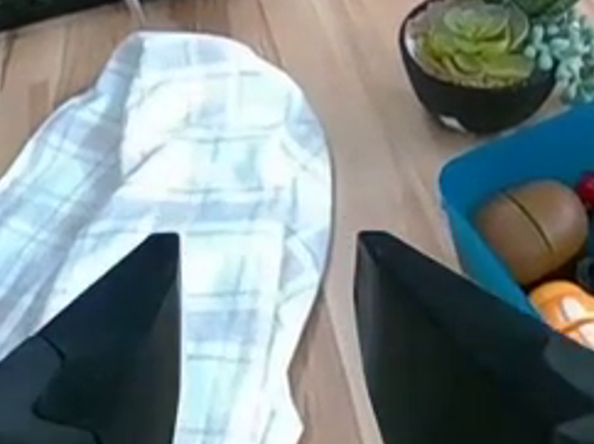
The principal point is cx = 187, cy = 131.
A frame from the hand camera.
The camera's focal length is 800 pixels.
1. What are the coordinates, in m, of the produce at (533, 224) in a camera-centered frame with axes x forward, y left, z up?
[0.411, -0.171, -0.049]
